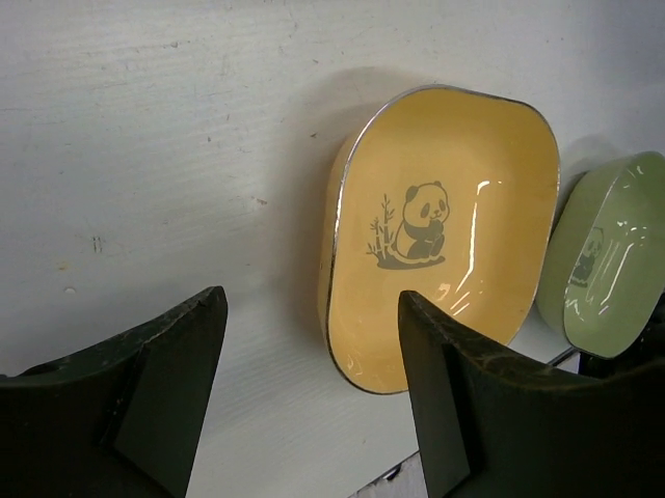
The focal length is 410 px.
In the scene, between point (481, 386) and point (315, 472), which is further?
point (315, 472)

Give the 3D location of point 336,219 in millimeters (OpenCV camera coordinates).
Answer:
(4, -13, 160)

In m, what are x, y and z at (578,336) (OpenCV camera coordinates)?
(0.202, 0.067, 0.321)

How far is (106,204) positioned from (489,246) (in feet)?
0.676

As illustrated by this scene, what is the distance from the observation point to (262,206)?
17.8 cm

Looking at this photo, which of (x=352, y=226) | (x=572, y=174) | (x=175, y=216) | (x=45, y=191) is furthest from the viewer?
(x=572, y=174)

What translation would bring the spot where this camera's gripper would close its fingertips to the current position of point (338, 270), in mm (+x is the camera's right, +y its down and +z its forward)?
(12, -8, 53)

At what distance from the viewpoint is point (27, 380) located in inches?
2.56

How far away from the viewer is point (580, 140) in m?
0.282

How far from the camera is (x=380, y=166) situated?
0.200 m

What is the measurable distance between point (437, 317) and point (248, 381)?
11.9 cm

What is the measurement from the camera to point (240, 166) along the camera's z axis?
0.169 meters

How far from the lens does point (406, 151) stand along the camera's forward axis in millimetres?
205

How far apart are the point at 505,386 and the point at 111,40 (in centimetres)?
15.3

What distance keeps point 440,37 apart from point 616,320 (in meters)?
0.282

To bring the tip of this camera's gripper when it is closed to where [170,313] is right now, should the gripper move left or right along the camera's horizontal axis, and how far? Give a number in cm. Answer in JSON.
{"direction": "left", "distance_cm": 3.8}

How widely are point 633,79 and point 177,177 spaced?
330 millimetres

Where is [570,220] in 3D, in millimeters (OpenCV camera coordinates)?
(164, -22, 270)

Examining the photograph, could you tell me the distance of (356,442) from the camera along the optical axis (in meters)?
0.248

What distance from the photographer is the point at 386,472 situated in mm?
271

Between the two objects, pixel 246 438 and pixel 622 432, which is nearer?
pixel 622 432

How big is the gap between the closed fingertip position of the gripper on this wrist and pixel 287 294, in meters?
0.048

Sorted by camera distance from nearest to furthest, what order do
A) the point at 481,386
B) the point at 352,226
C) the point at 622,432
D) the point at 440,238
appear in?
the point at 622,432, the point at 481,386, the point at 352,226, the point at 440,238

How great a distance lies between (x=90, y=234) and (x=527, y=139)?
0.209 metres

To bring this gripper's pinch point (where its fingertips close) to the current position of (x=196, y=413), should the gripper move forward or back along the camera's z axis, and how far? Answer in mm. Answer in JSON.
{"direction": "back", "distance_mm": 30}

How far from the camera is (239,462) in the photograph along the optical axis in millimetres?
208

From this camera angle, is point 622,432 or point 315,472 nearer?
point 622,432
